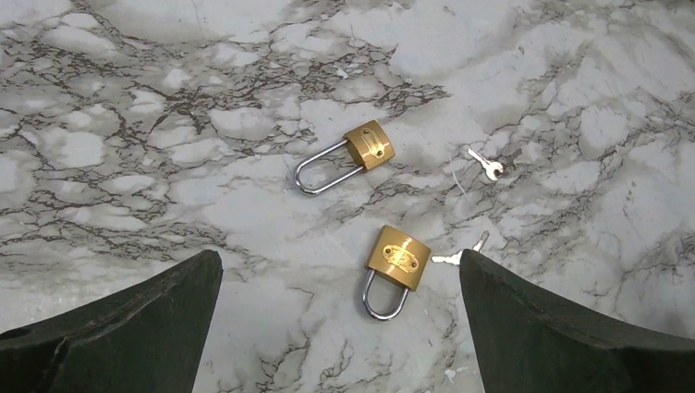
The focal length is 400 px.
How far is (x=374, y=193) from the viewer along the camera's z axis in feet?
0.91

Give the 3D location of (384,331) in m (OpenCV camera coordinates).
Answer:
(0.024, 0.087, 0.254)

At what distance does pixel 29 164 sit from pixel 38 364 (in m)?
0.20

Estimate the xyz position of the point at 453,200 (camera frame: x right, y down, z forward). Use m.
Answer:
(0.079, 0.003, 0.298)

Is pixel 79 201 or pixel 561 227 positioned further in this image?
pixel 561 227

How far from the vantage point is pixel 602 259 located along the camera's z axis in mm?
333

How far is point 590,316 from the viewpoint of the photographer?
0.08m

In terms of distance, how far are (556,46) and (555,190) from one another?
15.2 centimetres

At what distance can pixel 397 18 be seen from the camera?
0.33 m

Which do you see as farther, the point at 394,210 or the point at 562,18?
the point at 562,18

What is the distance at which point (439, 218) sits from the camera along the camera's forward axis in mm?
290

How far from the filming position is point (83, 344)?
0.242ft

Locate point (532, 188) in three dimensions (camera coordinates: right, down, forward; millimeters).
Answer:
(154, -7, 327)

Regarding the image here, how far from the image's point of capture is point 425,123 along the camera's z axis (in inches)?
12.14

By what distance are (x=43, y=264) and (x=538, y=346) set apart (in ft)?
0.76

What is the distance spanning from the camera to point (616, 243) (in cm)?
34.3

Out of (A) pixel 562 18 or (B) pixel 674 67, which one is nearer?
(A) pixel 562 18

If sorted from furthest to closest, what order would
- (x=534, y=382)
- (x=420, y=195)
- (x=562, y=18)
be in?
(x=562, y=18), (x=420, y=195), (x=534, y=382)

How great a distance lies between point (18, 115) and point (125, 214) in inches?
3.01

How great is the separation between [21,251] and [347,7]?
10.37 inches

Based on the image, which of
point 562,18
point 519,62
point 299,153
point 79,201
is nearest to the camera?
point 79,201

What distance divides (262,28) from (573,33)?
1.027ft

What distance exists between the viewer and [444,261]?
282 millimetres
